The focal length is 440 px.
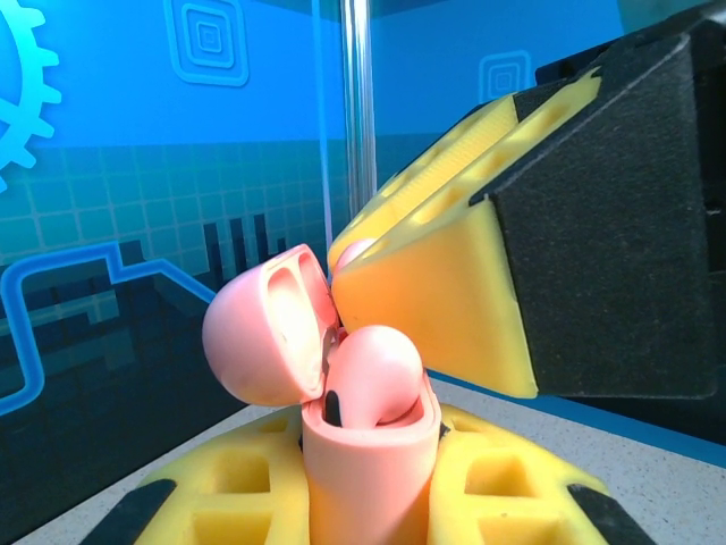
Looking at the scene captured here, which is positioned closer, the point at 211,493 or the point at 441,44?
the point at 211,493

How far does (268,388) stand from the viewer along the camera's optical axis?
6.0 cm

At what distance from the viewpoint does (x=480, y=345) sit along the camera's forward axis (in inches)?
2.92

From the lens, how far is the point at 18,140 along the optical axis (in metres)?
0.433

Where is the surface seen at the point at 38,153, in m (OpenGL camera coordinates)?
(-0.332, 0.120, -0.446)

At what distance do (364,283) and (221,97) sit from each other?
59.9cm

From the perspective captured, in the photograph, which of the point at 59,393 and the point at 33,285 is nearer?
the point at 33,285

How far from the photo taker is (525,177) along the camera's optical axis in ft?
0.209

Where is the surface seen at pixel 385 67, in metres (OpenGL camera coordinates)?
(0.038, 0.350, -0.754)

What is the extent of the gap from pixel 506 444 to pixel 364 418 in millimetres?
24

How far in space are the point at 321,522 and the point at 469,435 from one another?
27 mm

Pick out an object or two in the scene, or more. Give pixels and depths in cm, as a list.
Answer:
- salmon-pink charging case (369, 466): 5.8 cm

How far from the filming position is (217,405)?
2.151ft

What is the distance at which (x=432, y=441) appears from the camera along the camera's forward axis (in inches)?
2.42

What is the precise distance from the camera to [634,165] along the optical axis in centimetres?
6.4

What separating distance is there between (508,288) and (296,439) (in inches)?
1.64

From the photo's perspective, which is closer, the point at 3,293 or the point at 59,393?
the point at 3,293

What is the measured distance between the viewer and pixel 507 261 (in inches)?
2.65
